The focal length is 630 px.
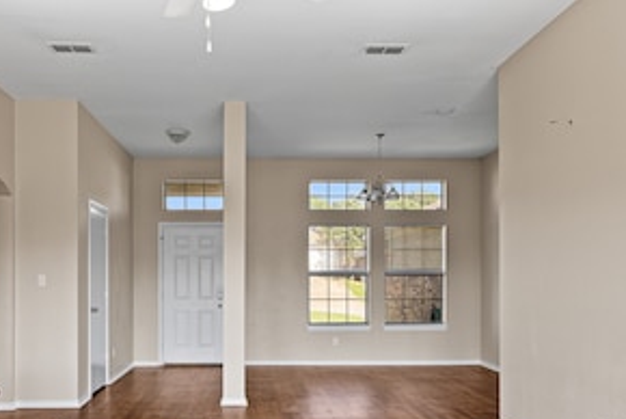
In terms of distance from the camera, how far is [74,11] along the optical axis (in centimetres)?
401

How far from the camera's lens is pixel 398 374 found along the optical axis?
804cm

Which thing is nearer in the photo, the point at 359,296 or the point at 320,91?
the point at 320,91

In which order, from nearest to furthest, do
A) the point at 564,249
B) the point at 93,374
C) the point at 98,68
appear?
the point at 564,249 < the point at 98,68 < the point at 93,374

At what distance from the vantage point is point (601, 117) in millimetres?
3792

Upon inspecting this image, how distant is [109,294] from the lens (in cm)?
716

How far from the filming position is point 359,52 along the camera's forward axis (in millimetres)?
4891

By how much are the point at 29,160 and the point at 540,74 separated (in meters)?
4.44

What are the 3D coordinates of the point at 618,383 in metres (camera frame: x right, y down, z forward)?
(1.63, 0.95, 3.42)

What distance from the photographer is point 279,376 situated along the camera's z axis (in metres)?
7.73

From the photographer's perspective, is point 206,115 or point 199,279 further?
point 199,279

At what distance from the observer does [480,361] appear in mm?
8962

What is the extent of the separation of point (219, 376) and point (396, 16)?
506 cm

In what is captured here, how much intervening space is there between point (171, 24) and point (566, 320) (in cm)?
317

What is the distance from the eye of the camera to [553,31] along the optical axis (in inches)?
173

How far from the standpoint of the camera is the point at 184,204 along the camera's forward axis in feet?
29.3

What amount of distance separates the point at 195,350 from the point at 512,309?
16.7 ft

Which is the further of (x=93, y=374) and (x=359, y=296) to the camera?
(x=359, y=296)

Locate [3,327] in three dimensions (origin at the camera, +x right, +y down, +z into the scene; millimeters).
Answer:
(-2889, 1099, 5541)

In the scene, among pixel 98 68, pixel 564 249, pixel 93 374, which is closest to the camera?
pixel 564 249

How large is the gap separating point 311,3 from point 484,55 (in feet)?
5.41

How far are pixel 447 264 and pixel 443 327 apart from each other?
90 centimetres

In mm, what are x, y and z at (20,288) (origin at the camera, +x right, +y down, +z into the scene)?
(-2758, 748, 5656)
